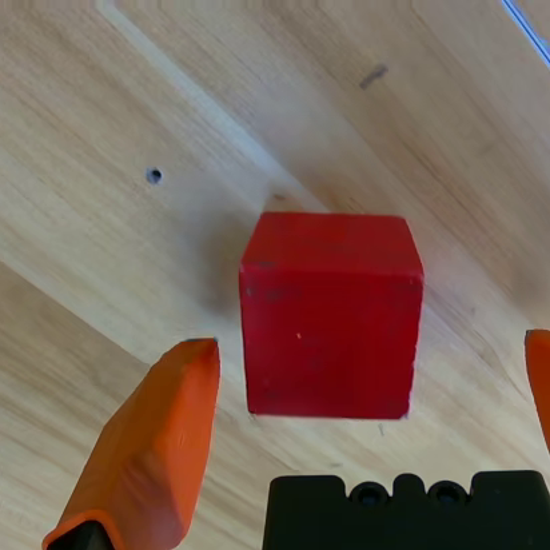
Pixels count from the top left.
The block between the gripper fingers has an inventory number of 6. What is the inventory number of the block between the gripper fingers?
Number 6

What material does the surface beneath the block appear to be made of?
Light-coloured wood

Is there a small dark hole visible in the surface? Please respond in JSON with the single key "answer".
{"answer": "yes"}

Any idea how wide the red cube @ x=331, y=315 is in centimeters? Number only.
3.9

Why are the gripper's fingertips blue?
The gripper's fingertips are orange, not blue.

